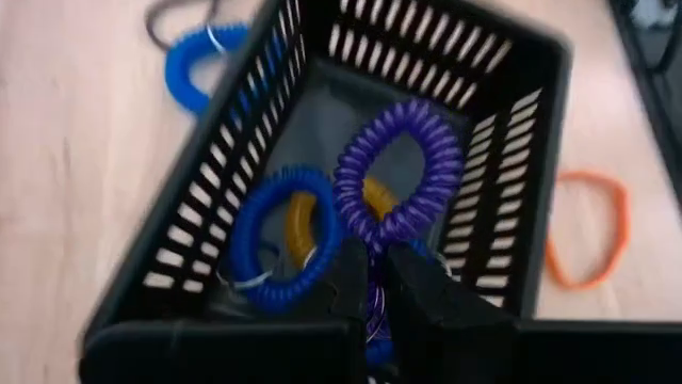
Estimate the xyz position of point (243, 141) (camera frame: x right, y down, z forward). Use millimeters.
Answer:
(-36, -19, 124)

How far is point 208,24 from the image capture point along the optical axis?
0.549ft

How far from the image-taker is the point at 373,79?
171mm

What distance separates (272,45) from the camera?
0.408 feet

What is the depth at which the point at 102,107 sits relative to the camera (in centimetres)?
14.8

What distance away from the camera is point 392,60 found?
161 mm

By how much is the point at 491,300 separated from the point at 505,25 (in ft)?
0.339

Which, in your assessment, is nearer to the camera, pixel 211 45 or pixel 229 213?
pixel 229 213

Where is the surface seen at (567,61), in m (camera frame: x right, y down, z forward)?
(0.085, -0.050, 0.129)

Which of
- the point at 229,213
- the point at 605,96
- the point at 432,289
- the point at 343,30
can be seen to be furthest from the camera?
the point at 605,96

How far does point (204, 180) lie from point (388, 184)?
8.4 cm

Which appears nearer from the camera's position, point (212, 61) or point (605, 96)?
point (212, 61)

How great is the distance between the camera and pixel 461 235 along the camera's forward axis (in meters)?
0.142

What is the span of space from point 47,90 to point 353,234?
0.148m

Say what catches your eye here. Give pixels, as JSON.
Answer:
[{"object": "black mesh tray", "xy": [501, 160]}]

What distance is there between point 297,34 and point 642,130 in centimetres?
20.4

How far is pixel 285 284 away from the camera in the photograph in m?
0.124

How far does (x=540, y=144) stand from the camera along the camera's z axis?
0.119 m
